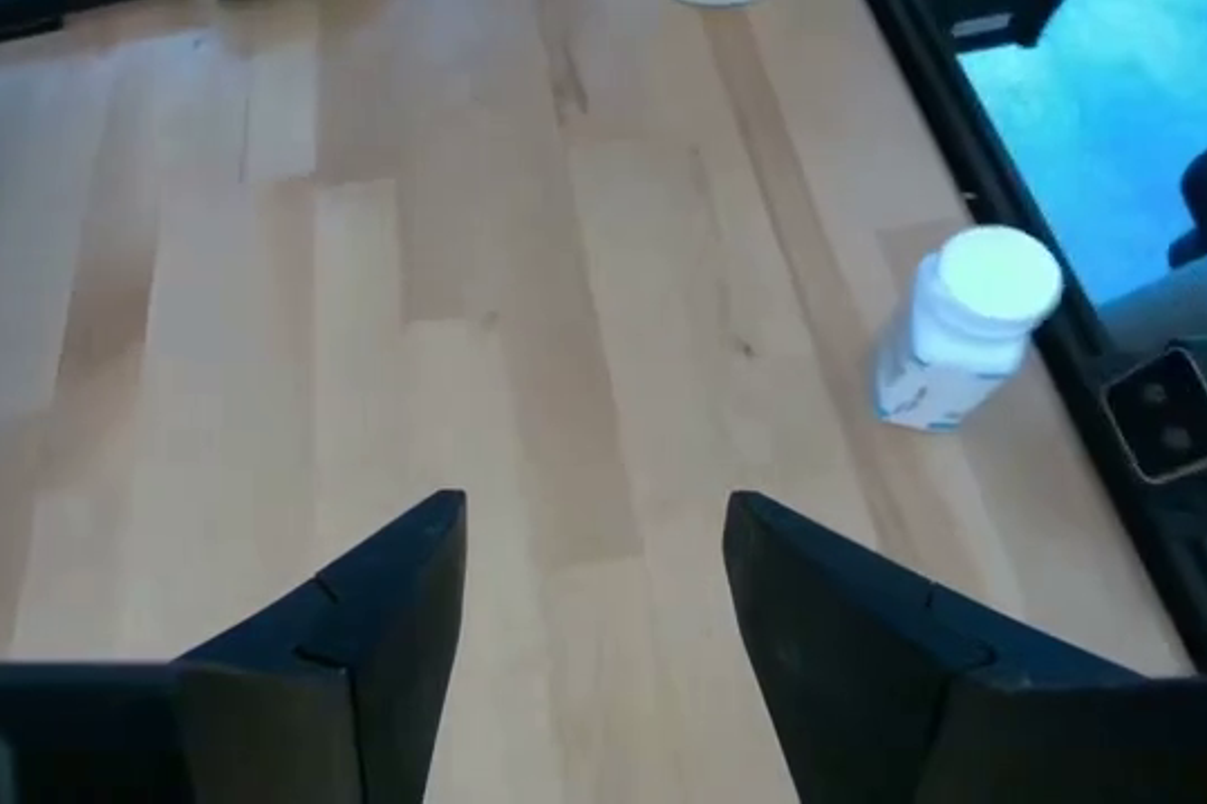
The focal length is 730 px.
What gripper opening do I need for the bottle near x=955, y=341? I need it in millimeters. 44 millimeters.
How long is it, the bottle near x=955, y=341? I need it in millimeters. 86 millimeters.
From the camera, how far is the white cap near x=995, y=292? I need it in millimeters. 247 millimeters.
